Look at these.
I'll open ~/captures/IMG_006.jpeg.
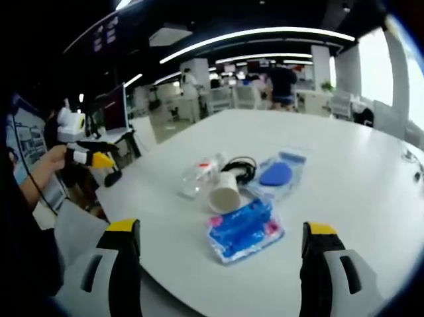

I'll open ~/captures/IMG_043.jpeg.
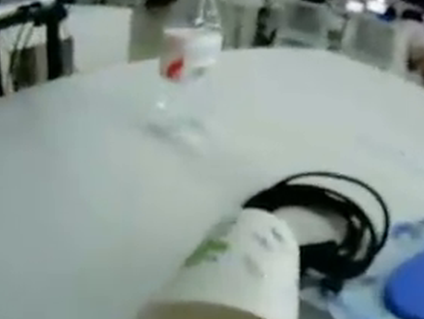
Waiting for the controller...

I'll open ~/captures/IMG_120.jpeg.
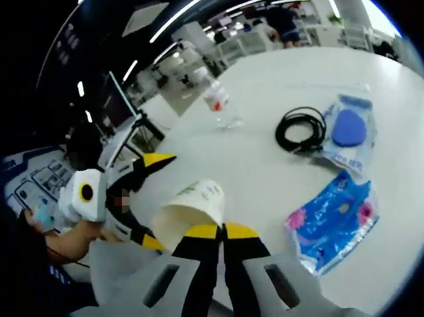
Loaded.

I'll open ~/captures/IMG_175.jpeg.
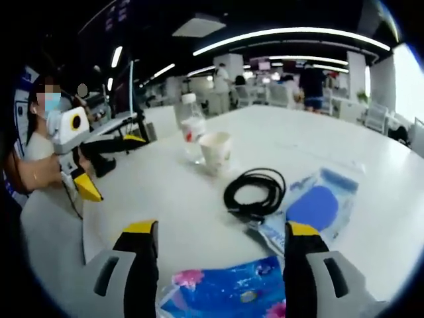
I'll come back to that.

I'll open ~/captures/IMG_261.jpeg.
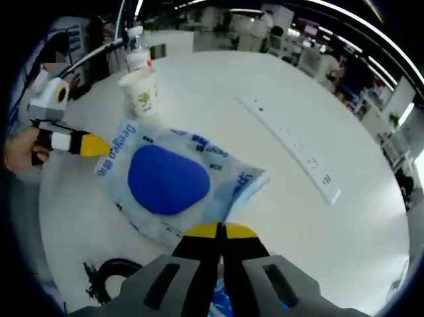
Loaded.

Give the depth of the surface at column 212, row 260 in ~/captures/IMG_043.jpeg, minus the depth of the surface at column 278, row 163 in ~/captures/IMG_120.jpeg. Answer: -4.6 inches
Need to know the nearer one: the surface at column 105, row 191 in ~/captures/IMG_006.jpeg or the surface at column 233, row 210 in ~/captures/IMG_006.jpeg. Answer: the surface at column 233, row 210 in ~/captures/IMG_006.jpeg
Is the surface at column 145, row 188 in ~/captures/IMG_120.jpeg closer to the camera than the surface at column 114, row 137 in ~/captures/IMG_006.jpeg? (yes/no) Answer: yes
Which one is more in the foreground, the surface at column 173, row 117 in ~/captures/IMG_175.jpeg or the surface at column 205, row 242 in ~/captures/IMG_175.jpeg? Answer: the surface at column 205, row 242 in ~/captures/IMG_175.jpeg
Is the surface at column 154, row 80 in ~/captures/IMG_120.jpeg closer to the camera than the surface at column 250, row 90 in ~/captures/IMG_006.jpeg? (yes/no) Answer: no
